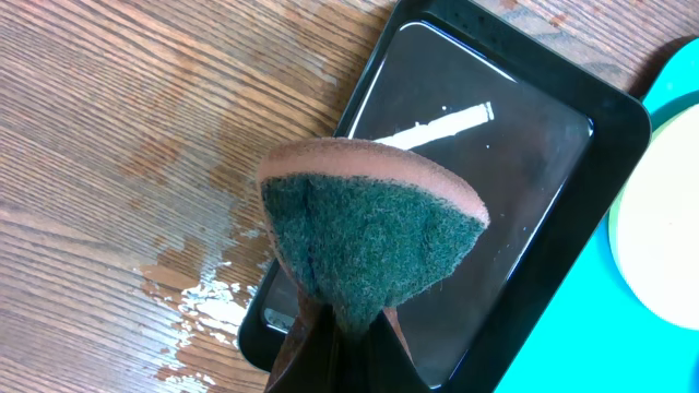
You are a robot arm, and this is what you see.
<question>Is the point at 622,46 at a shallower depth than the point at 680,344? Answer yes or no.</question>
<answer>yes</answer>
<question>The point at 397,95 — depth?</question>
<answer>25.1 centimeters</answer>
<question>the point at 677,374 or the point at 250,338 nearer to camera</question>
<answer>the point at 250,338</answer>
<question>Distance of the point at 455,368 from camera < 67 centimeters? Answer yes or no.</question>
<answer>yes</answer>
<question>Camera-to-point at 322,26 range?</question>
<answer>24.1 centimeters</answer>
